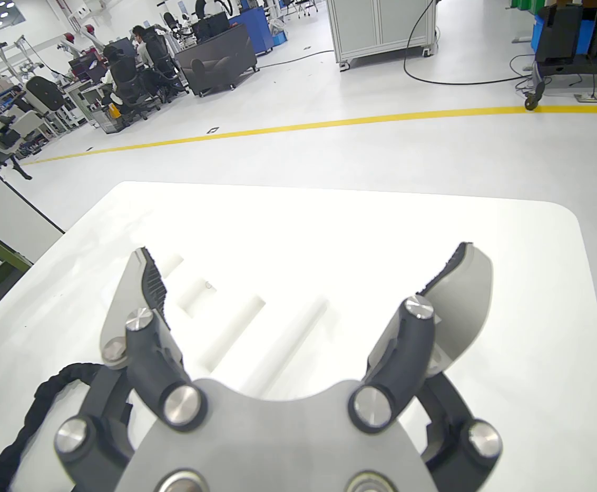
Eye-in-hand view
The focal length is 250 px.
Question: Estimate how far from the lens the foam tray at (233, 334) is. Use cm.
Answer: ~29.6 cm

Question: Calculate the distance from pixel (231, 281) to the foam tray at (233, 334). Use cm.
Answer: ~7.3 cm

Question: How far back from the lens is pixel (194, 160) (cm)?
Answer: ~212.5 cm

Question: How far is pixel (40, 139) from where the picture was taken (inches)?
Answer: ~167.3 in

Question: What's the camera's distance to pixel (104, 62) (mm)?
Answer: ~3505 mm

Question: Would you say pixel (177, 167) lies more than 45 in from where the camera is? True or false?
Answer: true

